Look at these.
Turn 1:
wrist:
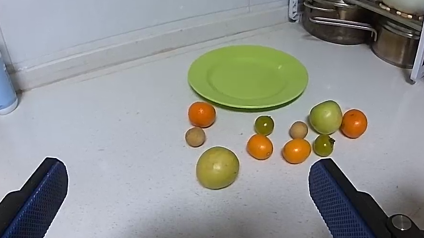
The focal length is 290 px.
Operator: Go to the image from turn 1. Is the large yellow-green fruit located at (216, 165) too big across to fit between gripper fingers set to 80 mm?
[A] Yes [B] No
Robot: B
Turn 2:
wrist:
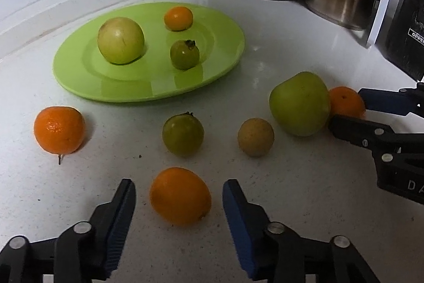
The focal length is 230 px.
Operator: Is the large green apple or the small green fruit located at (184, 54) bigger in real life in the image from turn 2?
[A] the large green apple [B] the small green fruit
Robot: A
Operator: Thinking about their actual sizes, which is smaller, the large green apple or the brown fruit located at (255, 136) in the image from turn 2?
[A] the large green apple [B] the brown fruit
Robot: B
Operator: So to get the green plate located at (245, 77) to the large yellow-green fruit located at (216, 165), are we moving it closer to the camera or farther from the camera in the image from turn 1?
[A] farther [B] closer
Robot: B
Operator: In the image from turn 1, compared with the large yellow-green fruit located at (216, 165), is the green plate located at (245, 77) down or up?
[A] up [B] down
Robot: A
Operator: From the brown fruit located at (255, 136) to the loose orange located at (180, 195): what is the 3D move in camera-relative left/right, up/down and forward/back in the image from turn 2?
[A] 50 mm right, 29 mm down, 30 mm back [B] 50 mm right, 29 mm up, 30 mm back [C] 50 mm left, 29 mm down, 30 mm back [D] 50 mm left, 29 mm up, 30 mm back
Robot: C
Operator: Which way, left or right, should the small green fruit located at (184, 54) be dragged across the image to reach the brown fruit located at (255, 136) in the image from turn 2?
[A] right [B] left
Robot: A
